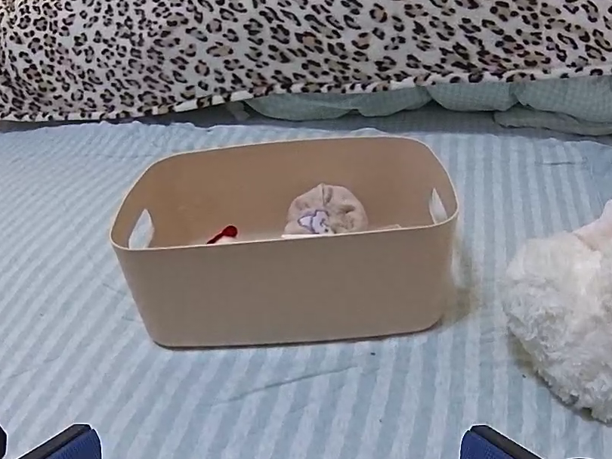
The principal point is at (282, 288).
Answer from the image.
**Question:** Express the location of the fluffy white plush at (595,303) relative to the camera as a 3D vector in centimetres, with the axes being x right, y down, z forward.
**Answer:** [22.5, 0.2, 37.1]

